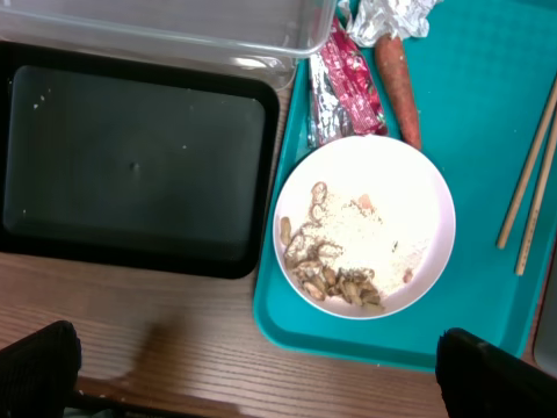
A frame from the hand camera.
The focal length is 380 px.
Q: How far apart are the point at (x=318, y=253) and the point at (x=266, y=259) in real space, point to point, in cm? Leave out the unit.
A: 5
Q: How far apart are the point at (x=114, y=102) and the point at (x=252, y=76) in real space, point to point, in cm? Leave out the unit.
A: 14
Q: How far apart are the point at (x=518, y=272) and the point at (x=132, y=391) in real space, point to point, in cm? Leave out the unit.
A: 44
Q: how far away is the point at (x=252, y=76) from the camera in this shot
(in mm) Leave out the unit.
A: 358
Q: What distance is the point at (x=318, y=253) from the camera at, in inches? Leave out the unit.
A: 15
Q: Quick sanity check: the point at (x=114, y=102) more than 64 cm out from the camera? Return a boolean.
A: False
